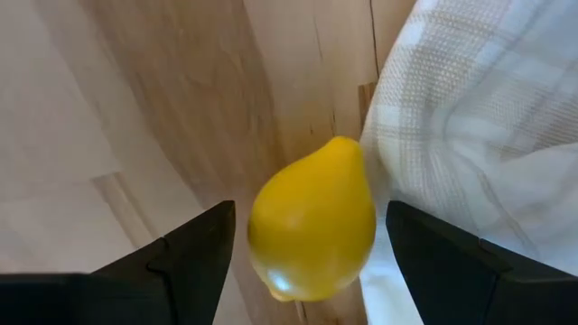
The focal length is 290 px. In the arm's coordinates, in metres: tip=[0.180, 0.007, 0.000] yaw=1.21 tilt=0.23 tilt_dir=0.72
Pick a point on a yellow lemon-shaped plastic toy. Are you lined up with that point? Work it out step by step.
Yellow lemon-shaped plastic toy: pixel (312, 221)
Going straight down, the gripper lands at: (318, 215)
Gap right in the picture ≈ -0.007 m
Gap up in the picture ≈ 0.009 m, after correcting for the viewing angle (in raw pixels, the point is below the landing spot)
Picture right, in the arm's axes = (cos(yaw), sin(yaw)) = (cos(1.21), sin(1.21)) = (0.353, 0.936)
Picture up, in the arm's axes = (-sin(yaw), cos(yaw)) = (-0.936, 0.353)
Move = gap right × picture right + gap up × picture up = -0.007 × (0.353, 0.936) + 0.009 × (-0.936, 0.353) = (-0.011, -0.003) m
Target = tip + move = (0.180, 0.007) + (-0.011, -0.003) = (0.169, 0.004) m
Length of the move = √((-0.011)² + (-0.003)²) = 0.011 m
Lined up (within 0.02 m)? 0.011 < 0.02, so yes
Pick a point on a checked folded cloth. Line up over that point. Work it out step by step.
Checked folded cloth: pixel (479, 127)
Going straight down, the gripper lands at: (318, 215)
Gap right in the picture ≈ 0.062 m
Gap up in the picture ≈ 0.030 m
Picture right, in the arm's axes = (cos(yaw), sin(yaw)) = (cos(1.21), sin(1.21)) = (0.353, 0.936)
Picture up, in the arm's axes = (-sin(yaw), cos(yaw)) = (-0.936, 0.353)
Move = gap right × picture right + gap up × picture up = 0.062 × (0.353, 0.936) + 0.030 × (-0.936, 0.353) = (-0.006, 0.069) m
Target = tip + move = (0.180, 0.007) + (-0.006, 0.069) = (0.174, 0.076) m
Length of the move = √((-0.006)² + 0.069²) = 0.069 m
Lined up before moving (within 0.02 m)? 0.069 ≥ 0.02, so no
